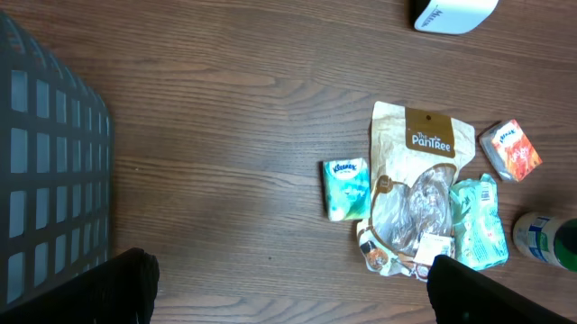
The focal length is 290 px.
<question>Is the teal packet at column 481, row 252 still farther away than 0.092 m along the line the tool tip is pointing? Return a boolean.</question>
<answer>true</answer>
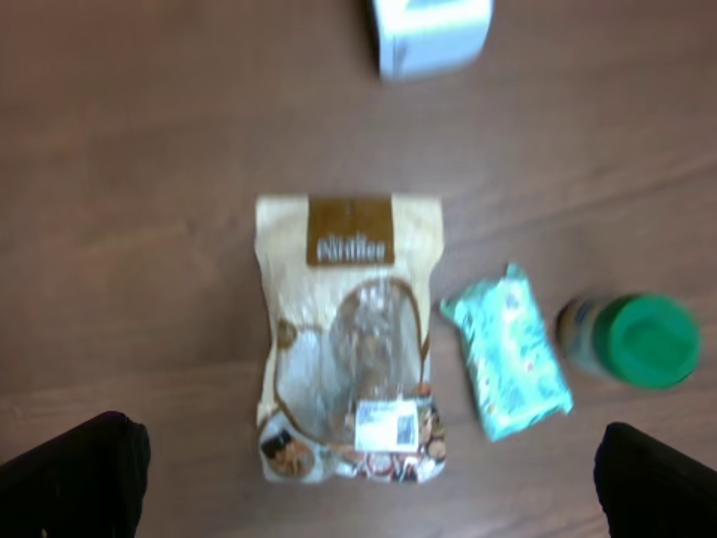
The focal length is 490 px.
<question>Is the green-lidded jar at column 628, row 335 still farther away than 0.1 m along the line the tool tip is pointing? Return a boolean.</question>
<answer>true</answer>
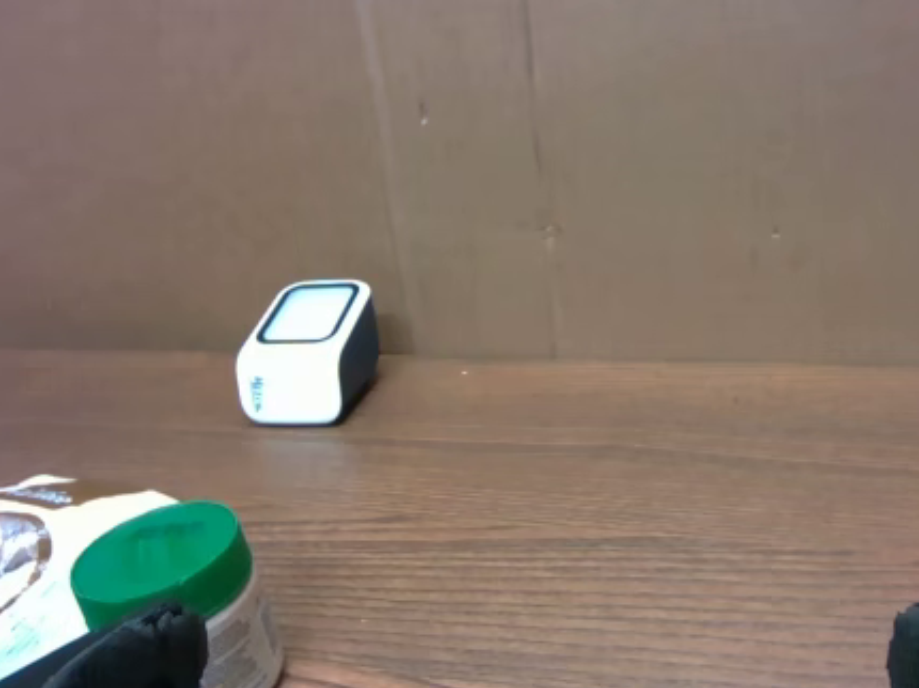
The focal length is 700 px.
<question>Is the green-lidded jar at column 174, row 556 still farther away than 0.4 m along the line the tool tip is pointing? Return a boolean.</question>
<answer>false</answer>
